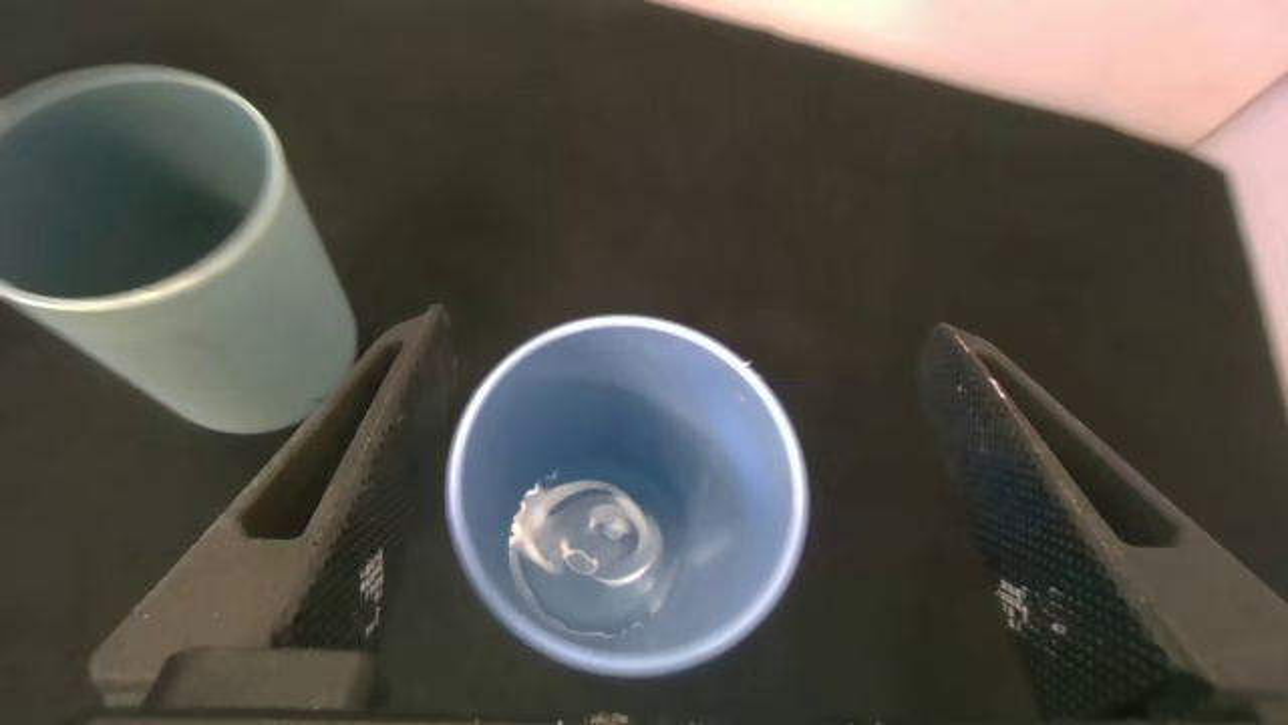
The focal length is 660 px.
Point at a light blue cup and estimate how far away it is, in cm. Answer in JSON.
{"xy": [628, 486], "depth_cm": 23.5}
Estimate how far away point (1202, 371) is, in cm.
31.1
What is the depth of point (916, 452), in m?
0.269
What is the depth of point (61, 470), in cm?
21.7
